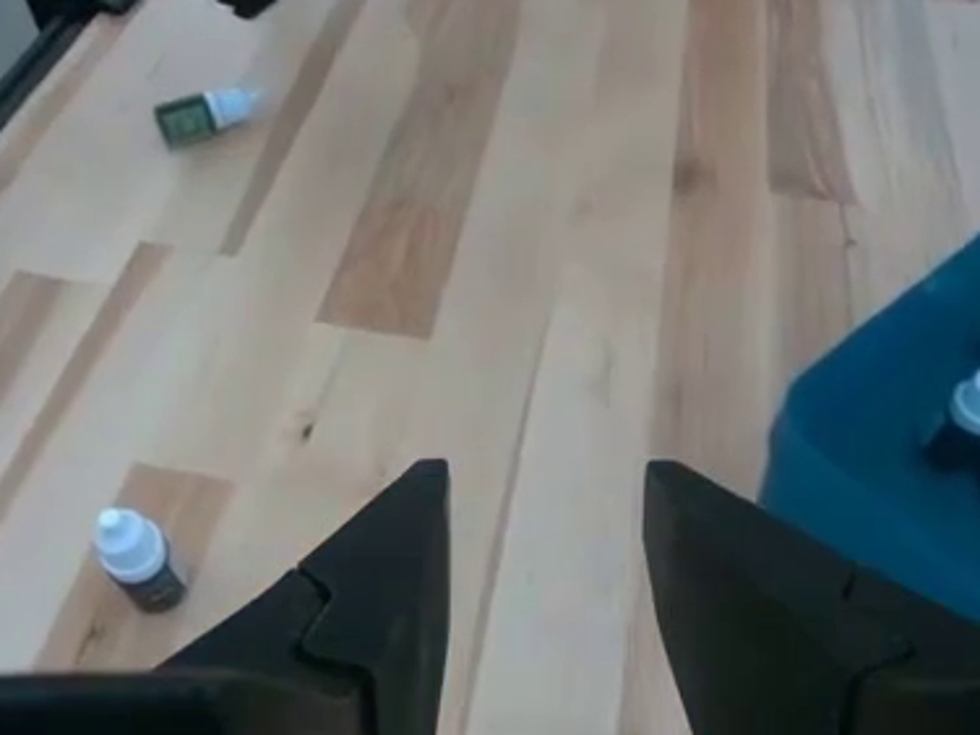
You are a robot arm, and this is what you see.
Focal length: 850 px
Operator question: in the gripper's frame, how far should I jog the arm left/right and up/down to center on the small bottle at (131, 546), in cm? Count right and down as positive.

[-10.6, 8.2]

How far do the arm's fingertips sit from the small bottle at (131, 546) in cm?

17.4

